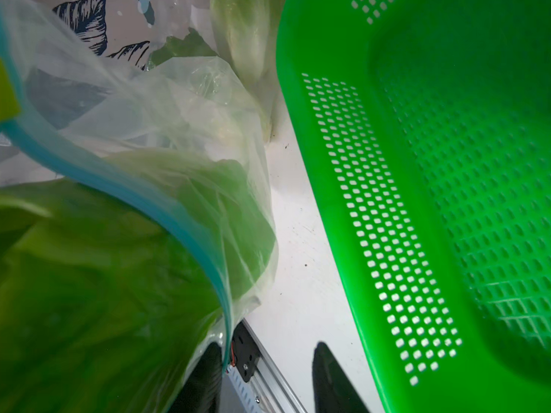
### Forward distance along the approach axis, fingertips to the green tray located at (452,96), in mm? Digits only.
167

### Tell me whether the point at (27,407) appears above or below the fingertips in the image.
below

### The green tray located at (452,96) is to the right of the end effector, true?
yes

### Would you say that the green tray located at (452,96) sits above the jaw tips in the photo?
yes

